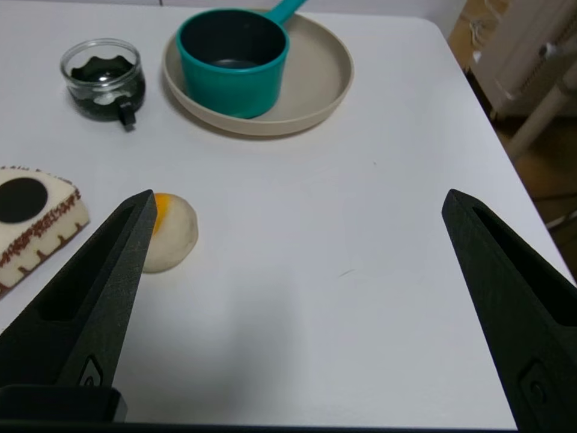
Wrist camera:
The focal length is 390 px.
### Estimate the camera's range to the spot at pixel [74, 246].
0.314 m

### Where in the image do you see a saucepan, and how far from the camera (in m)? It may not be in the frame, in which case answer "N/A".
[234, 59], 0.462 m

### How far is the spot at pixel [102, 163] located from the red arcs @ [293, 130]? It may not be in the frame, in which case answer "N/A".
N/A

### Find the real distance, not the image one, between the spot at pixel [306, 250] and the spot at pixel [142, 92].
0.240 m

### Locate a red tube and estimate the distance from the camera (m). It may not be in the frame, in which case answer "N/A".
N/A

